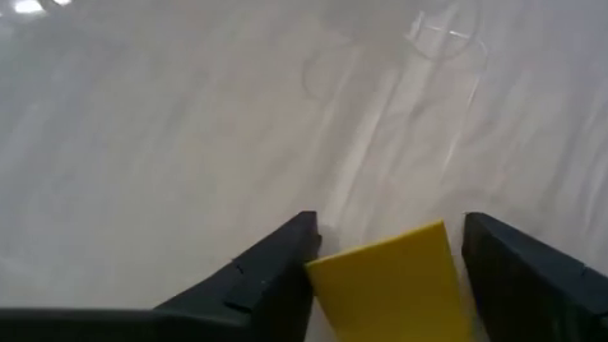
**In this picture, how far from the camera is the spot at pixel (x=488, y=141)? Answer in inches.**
4.2

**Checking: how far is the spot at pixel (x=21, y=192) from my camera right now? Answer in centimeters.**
13.5

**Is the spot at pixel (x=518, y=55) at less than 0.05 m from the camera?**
No

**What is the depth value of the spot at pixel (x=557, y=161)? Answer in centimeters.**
10.1

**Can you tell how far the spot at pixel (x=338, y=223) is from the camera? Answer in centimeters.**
10.9

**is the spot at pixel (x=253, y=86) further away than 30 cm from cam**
No

